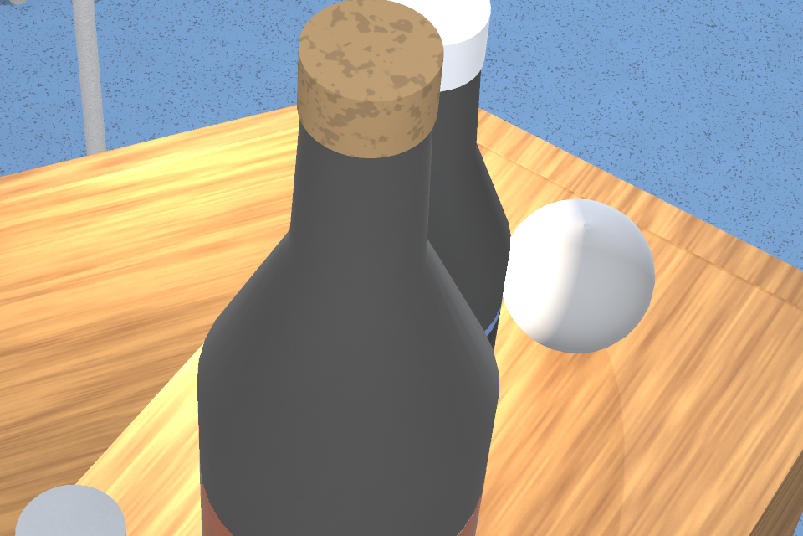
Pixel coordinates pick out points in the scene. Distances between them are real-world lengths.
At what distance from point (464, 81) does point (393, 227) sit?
0.336ft

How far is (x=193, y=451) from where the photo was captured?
0.70 metres

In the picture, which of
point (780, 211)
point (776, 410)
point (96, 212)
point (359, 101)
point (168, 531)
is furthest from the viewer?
point (780, 211)

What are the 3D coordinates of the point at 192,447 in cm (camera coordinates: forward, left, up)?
(69.8, 7.4, -6.4)

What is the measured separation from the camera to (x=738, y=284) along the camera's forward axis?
761mm

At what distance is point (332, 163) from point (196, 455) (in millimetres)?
303

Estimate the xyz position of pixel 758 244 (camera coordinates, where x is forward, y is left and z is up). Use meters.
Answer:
(2.842, -0.516, 0.033)

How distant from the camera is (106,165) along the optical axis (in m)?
0.78

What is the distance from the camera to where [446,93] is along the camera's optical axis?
52.1 centimetres

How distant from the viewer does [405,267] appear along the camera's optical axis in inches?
17.36

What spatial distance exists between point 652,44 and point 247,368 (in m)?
2.68

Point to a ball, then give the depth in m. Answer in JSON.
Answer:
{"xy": [578, 275], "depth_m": 0.694}

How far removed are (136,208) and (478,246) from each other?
26.6cm

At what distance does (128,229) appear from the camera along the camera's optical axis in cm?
80.5

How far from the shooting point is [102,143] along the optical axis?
2.81 m

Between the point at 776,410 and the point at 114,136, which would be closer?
the point at 776,410

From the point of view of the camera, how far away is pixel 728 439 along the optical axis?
715 millimetres

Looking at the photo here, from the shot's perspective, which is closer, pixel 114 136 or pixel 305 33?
pixel 305 33
